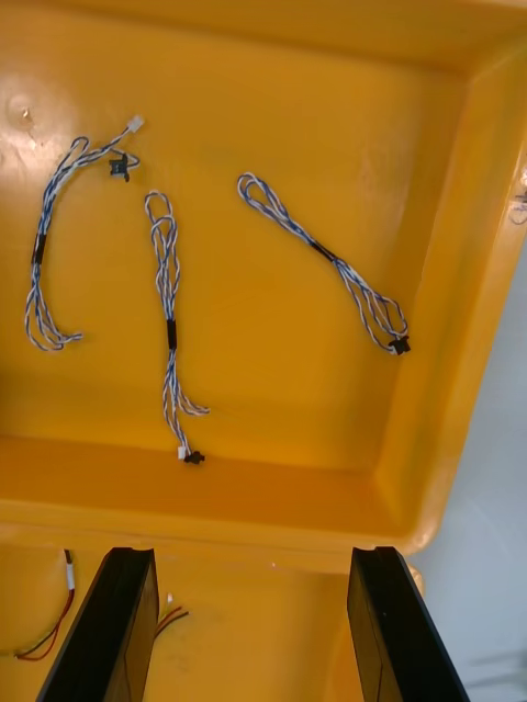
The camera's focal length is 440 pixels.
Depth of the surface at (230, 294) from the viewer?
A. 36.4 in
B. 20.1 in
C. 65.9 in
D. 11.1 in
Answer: D. 11.1 in
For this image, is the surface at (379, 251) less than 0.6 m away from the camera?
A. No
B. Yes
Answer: B. Yes
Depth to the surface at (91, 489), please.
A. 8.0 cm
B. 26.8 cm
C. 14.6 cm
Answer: B. 26.8 cm
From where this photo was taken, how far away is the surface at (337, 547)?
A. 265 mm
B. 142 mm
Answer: A. 265 mm
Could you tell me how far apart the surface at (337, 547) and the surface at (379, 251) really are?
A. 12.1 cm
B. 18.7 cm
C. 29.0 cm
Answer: B. 18.7 cm
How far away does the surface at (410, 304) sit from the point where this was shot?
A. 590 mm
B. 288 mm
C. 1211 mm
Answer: B. 288 mm
